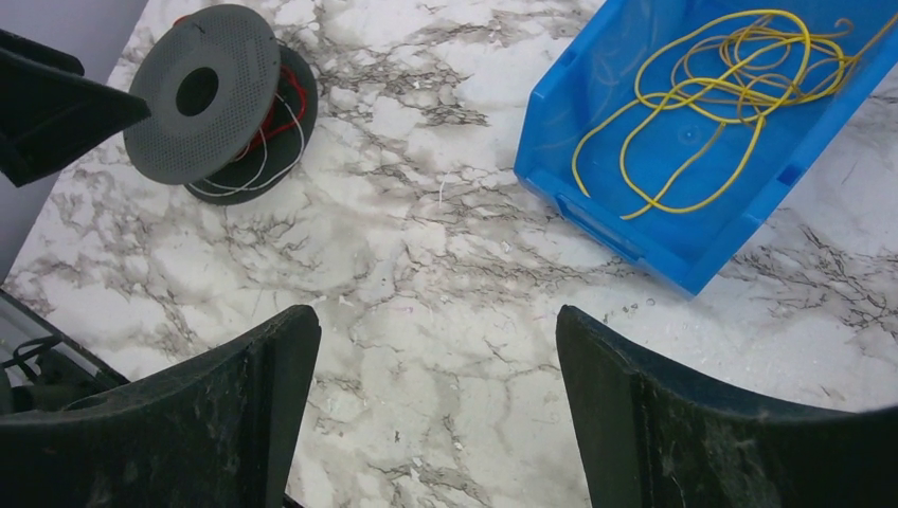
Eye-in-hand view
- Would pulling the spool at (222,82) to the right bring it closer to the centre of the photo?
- Yes.
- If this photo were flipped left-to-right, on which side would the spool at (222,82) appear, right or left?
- Right.
